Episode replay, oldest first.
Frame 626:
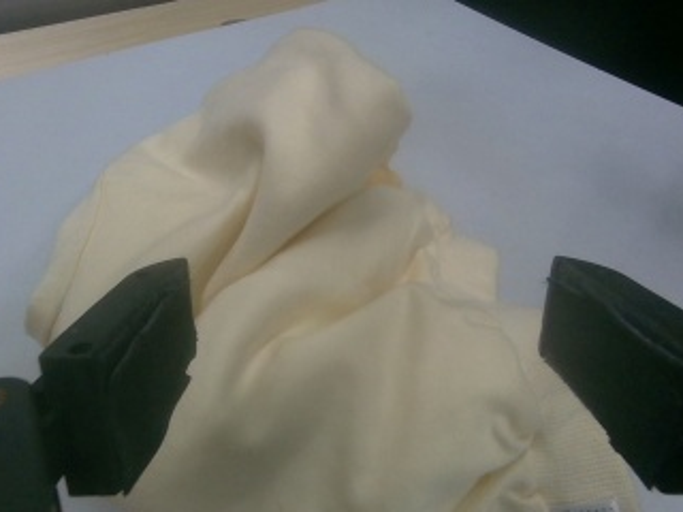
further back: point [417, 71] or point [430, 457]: Point [417, 71].
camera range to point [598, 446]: 15.0 centimetres.
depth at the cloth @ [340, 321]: 14.9 centimetres.
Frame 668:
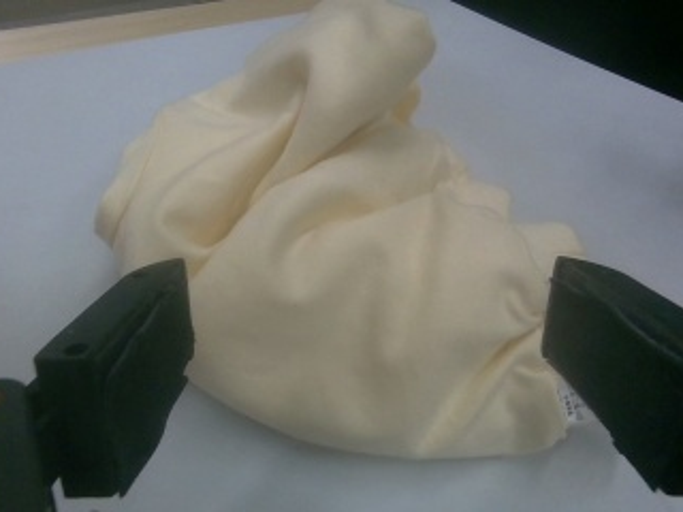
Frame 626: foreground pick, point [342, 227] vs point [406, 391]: Point [406, 391].
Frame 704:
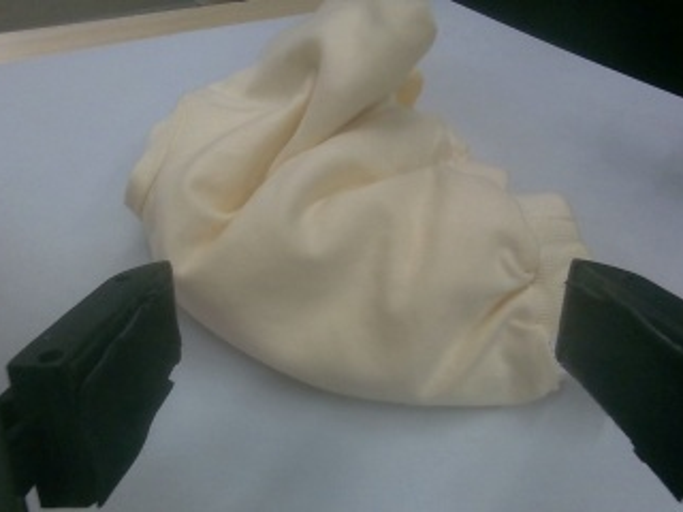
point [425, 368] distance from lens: 17.5 centimetres.
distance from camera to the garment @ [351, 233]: 17.5 centimetres.
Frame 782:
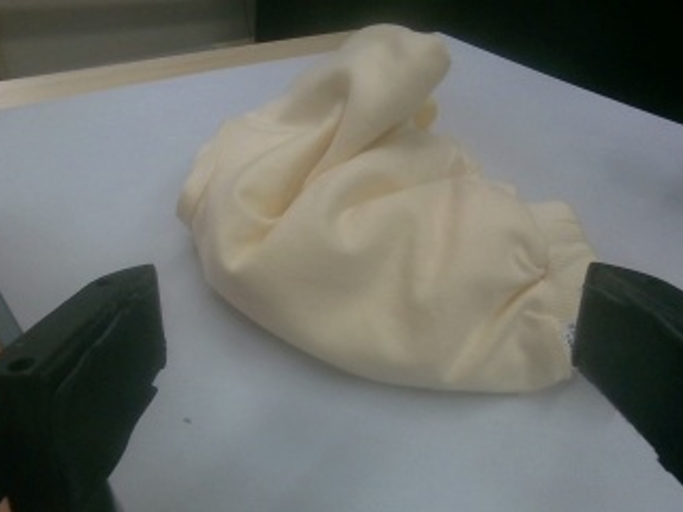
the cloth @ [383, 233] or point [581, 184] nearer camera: The cloth @ [383, 233].
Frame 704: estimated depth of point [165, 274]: 8.5 centimetres.
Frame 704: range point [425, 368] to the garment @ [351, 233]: 5.8 centimetres.
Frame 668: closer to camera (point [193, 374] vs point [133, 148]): Point [193, 374].
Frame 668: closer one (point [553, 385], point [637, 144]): Point [553, 385].
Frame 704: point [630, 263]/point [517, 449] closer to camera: Point [517, 449].
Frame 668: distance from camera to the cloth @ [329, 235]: 16.6 centimetres.
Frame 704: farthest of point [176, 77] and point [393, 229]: Point [176, 77].
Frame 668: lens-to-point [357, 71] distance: 17.8 centimetres.
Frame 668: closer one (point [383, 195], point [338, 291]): Point [338, 291].
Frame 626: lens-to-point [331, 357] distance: 14.2 centimetres.
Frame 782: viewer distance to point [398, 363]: 19.4 centimetres.
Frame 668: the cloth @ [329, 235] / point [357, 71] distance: 6.5 centimetres.
